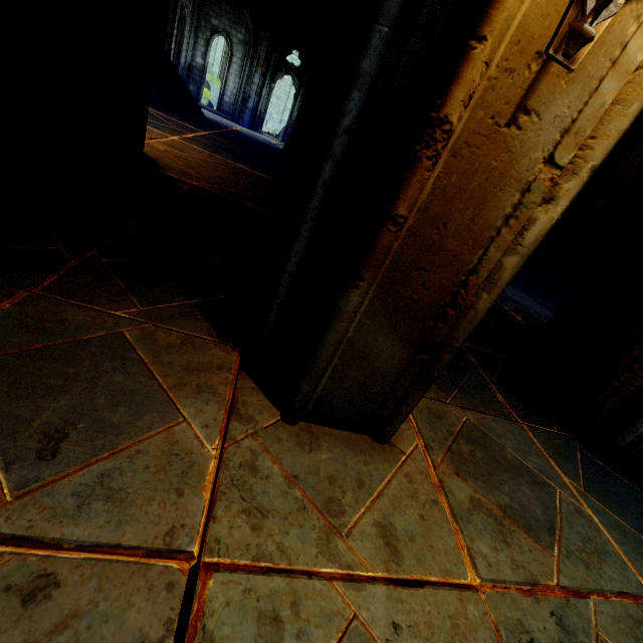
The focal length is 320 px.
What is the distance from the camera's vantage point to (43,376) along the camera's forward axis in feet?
4.21

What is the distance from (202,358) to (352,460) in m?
0.93

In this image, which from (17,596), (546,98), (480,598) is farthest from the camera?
(480,598)

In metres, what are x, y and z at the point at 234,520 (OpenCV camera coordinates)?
(-0.31, 0.71, 1.14)

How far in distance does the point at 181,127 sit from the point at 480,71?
8.76m

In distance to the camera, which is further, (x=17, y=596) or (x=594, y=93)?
(x=594, y=93)

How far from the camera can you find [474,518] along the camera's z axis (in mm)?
1546

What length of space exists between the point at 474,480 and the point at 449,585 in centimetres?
64

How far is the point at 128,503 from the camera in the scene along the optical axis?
104 centimetres

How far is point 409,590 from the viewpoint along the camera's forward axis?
45.7 inches

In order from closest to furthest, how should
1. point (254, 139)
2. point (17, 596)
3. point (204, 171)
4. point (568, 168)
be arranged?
1. point (17, 596)
2. point (568, 168)
3. point (204, 171)
4. point (254, 139)

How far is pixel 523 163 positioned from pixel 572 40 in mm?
307

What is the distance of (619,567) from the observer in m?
1.66

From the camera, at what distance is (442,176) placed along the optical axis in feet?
3.50

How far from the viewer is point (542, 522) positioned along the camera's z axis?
1.70 meters

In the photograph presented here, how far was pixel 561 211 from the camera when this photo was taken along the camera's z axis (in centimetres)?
113

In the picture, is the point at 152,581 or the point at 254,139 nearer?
the point at 152,581

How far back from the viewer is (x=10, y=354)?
131 cm

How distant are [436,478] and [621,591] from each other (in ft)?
3.16

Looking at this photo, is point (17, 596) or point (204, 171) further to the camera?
point (204, 171)

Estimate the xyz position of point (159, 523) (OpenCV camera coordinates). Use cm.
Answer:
(-52, 65, 103)

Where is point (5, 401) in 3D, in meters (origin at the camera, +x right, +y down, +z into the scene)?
(-1.13, 0.29, 1.15)

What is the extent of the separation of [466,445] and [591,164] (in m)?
1.59
